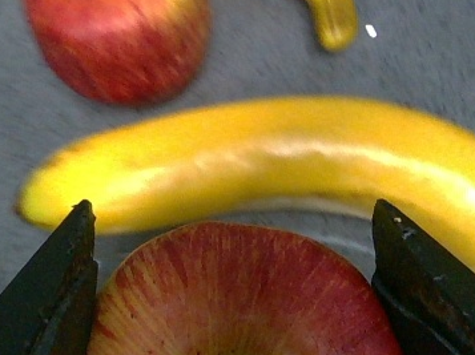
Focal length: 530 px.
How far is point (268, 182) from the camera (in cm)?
17.4
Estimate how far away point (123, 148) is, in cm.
17.8
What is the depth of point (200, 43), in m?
0.202
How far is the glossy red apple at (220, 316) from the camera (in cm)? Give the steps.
True span ≈ 4.6 cm
Opposite edges: (96, 316), (385, 316)
Span in the image = 385 − 96 = 289 px
Depth = focal length × true span ÷ span in the image = 530 × 4.6 ÷ 289 = 8.4 cm
